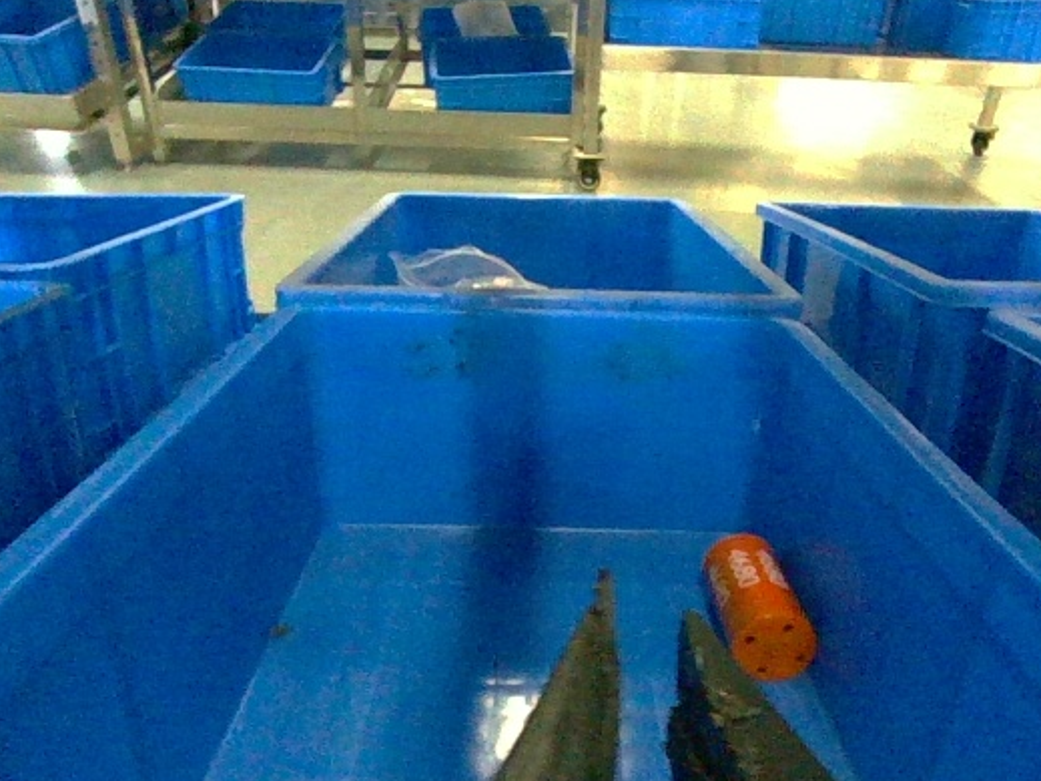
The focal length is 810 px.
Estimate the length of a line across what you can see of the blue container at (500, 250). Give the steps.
True span ≈ 33.8 cm
Edge pixels: (333, 246), (752, 258)
Span in pixels = √((752 − 333)² + (258 − 246)²) = 419 px
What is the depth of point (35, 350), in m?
0.505
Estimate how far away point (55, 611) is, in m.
0.242
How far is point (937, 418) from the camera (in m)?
0.555
